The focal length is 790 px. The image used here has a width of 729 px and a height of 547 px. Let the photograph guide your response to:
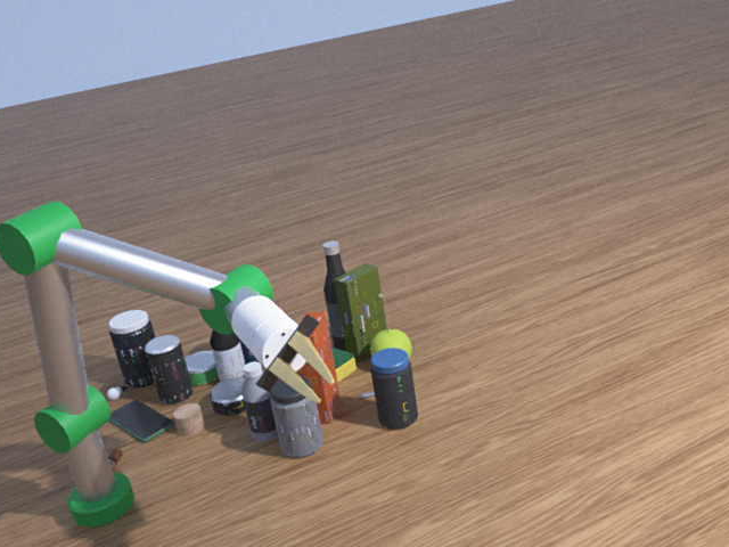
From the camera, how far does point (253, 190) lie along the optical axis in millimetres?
2728

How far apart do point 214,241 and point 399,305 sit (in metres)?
0.777

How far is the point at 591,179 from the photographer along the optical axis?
2.345 meters

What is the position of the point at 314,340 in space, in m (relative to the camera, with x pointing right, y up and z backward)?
(-0.083, -0.112, -1.333)

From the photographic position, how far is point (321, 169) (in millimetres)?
2850

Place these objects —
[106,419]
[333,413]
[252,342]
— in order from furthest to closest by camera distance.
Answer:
1. [333,413]
2. [106,419]
3. [252,342]

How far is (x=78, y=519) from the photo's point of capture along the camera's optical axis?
1.232 metres

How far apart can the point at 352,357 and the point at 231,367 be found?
23.3 centimetres

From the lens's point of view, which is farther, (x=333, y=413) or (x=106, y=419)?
(x=333, y=413)

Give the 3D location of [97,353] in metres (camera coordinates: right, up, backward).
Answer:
(-0.593, -0.178, -1.774)

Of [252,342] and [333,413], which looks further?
[333,413]

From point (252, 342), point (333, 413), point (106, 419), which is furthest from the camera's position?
point (333, 413)

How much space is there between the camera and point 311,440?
1.306 meters

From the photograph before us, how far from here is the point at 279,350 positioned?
3.241ft

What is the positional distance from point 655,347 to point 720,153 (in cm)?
118.4

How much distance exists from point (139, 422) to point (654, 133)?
1.980 metres

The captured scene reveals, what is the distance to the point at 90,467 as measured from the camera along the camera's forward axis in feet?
3.979

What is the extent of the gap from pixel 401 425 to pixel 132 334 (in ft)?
1.887

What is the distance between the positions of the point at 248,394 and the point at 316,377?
116mm

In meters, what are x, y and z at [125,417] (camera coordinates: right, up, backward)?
(-0.448, -0.270, -1.497)

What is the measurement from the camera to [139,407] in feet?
4.999

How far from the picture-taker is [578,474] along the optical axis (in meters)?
1.180
